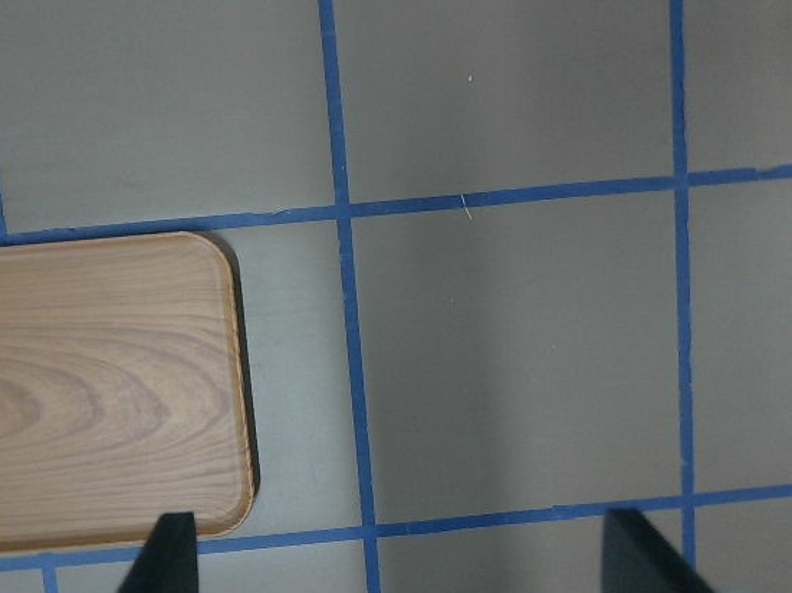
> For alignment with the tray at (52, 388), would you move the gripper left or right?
left
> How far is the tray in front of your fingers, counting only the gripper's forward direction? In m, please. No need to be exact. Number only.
0.32
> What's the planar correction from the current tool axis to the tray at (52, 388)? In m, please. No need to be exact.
left: 0.22 / down: 0.05
